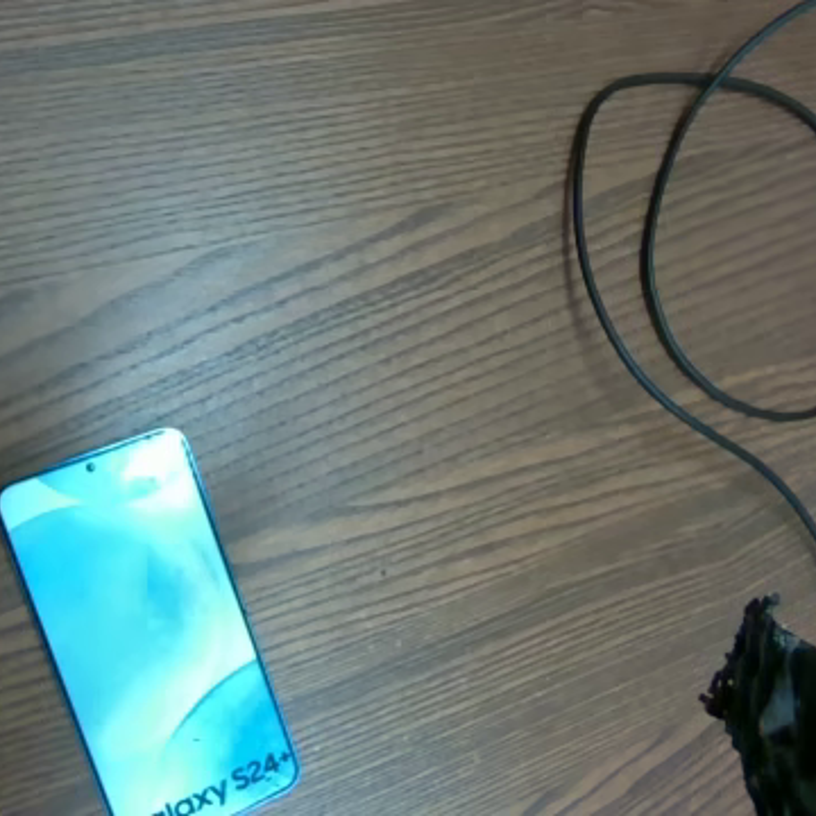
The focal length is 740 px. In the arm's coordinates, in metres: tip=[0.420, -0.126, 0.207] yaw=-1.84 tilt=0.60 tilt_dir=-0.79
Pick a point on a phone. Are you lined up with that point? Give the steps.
Phone: pixel (109, 529)
Where the gripper would land, going straight down: (161, 520)
Gap right in the image ≈ -0.019 m
Gap up in the image ≈ -0.003 m
Image right, in the arm's axes = (cos(yaw), sin(yaw)) = (cos(-1.84), sin(-1.84)) = (-0.266, -0.964)
Image up, in the arm's axes = (-sin(yaw), cos(yaw)) = (0.964, -0.266)
Move = gap right × image right + gap up × image up = -0.019 × (-0.266, -0.964) + (-0.003) × (0.964, -0.266) = (0.002, 0.019) m
Target = tip + move = (0.420, -0.126) + (0.002, 0.019) = (0.422, -0.107) m
Length of the move = √(0.002² + 0.019²) = 0.019 m
Lined up (within 0.02 m)? 0.019 < 0.02, so yes
